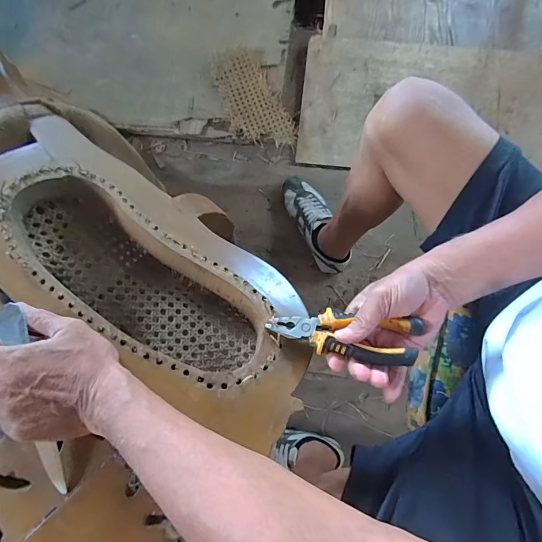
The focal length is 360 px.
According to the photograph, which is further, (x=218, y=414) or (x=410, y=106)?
(x=410, y=106)

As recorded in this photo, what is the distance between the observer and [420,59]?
1.020 meters

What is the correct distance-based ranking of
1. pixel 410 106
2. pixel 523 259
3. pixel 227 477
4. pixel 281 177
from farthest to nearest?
pixel 281 177
pixel 410 106
pixel 523 259
pixel 227 477

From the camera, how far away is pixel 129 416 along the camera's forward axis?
0.281 meters

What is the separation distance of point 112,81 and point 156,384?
1027 millimetres

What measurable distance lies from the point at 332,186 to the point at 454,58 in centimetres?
49.4

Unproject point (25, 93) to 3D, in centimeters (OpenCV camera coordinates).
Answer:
(-35.8, -25.9, 52.2)

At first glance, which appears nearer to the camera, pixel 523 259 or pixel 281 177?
pixel 523 259

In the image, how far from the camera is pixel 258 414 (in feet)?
1.196

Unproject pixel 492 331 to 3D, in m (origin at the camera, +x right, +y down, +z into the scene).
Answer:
(0.271, 0.075, 0.441)

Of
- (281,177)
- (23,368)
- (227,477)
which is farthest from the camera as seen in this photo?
(281,177)

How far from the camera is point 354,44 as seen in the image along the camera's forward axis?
103.4 centimetres

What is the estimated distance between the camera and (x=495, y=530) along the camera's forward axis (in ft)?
1.207

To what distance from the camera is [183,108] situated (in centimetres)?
101.2

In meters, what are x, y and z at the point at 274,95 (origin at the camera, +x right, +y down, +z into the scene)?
(0.009, -0.491, 1.005)

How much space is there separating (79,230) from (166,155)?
586 mm

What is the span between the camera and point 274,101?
1003 millimetres

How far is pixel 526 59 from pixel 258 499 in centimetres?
127.0

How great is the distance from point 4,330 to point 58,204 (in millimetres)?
202

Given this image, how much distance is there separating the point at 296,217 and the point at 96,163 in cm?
54.1

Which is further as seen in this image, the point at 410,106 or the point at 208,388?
the point at 410,106

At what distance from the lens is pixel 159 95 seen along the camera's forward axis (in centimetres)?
101.3

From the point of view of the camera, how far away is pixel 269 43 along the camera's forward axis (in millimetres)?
1055
